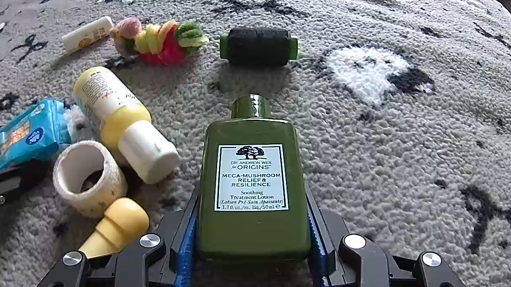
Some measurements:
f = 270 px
- Pick the item nearer the photo's left edge: the white cap at (150, 153) or the dark green bottle at (253, 212)?
- the white cap
- Zoomed in at the top of this image and scrolling down, which of the white cap at (150, 153) or the dark green bottle at (253, 212) comes into view first?
- the white cap
- Which side of the frame, right or left, is free of the white cap at (150, 153)?
- right
- With a single light equally far from each, which of the white cap at (150, 153) or the dark green bottle at (253, 212) would shade a tinier patch of the surface behind it?
- the white cap
- If you rescaled a life-size picture of the dark green bottle at (253, 212) to the real size of the white cap at (150, 153), would it get bigger?
- no
